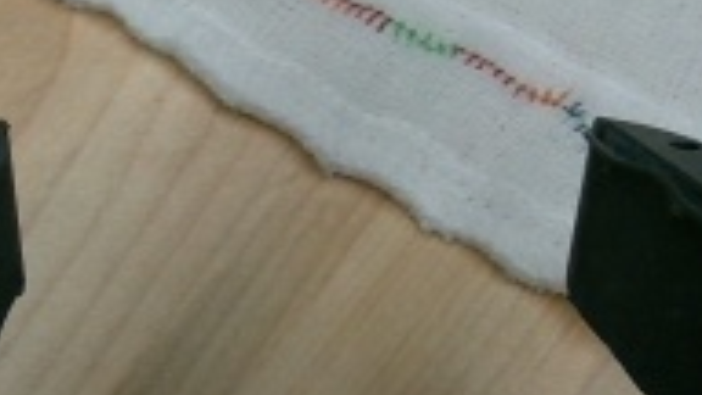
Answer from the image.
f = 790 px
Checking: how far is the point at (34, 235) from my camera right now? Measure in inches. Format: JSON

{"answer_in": 5.0}

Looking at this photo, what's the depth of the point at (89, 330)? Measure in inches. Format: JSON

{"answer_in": 4.8}

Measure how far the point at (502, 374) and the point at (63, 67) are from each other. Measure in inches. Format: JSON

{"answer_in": 3.7}

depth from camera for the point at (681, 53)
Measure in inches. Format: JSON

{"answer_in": 6.4}

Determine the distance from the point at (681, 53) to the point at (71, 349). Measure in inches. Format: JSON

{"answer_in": 4.9}

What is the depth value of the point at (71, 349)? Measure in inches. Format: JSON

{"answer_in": 4.7}

